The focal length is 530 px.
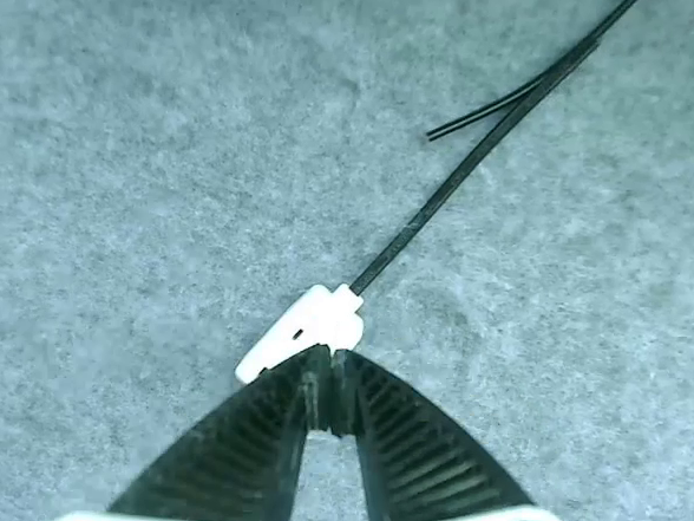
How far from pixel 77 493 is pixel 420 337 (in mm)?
176

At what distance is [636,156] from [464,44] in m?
0.079

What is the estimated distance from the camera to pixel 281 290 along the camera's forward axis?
225 mm

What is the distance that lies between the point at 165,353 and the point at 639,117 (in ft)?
0.706

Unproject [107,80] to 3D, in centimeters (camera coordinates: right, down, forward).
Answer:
(-9.2, -6.9, 21.2)

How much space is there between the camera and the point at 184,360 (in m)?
0.235

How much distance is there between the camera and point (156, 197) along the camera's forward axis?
0.220 meters

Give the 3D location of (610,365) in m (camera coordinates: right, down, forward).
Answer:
(0.112, 0.044, 0.221)

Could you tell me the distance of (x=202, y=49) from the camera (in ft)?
0.678

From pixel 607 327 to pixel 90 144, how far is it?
0.731 feet

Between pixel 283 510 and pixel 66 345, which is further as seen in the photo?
pixel 66 345

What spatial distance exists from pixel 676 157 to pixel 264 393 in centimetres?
18.4

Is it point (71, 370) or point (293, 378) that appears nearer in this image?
point (293, 378)

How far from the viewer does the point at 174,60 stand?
20.8 centimetres

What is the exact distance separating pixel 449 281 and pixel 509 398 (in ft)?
0.193

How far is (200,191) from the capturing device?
0.219m

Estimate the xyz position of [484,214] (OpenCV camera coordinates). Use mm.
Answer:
(55, -19, 212)

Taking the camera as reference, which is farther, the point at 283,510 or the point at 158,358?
the point at 158,358

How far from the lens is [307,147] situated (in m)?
0.212

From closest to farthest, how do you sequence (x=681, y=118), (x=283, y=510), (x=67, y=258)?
1. (x=283, y=510)
2. (x=681, y=118)
3. (x=67, y=258)

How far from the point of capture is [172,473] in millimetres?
87

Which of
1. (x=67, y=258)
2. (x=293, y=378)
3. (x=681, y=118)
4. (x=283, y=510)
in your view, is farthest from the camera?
(x=67, y=258)

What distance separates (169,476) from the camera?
0.285ft
